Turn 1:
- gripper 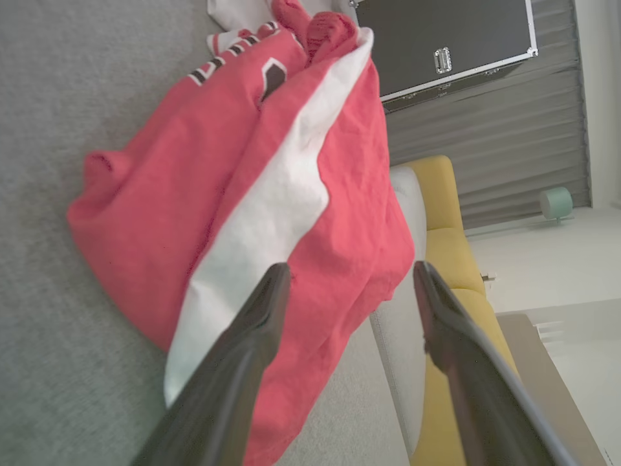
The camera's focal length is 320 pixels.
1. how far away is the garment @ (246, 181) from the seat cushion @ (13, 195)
0.073 m
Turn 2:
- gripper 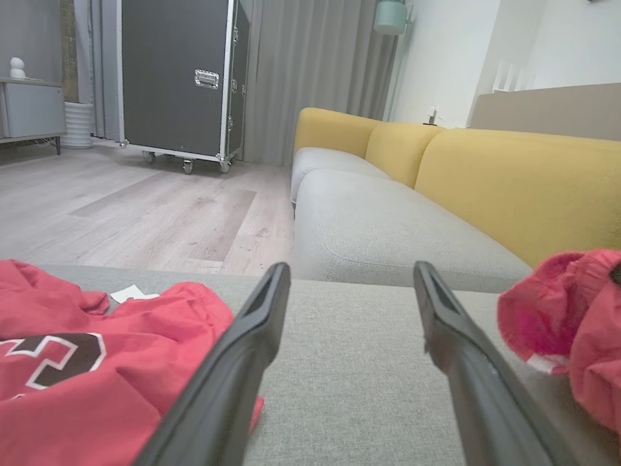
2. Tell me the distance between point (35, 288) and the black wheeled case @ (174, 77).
2.431 m
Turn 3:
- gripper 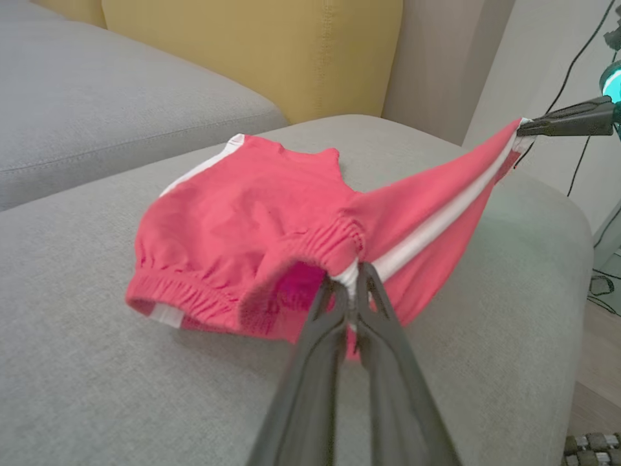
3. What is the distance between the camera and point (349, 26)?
0.679 m
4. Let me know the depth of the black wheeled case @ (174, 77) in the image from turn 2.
2.318 m
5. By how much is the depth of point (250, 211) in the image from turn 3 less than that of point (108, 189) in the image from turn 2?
1.612 m
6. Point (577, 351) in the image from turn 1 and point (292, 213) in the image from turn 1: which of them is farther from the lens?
point (577, 351) in the image from turn 1
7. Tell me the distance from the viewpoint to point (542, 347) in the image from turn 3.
0.238 m
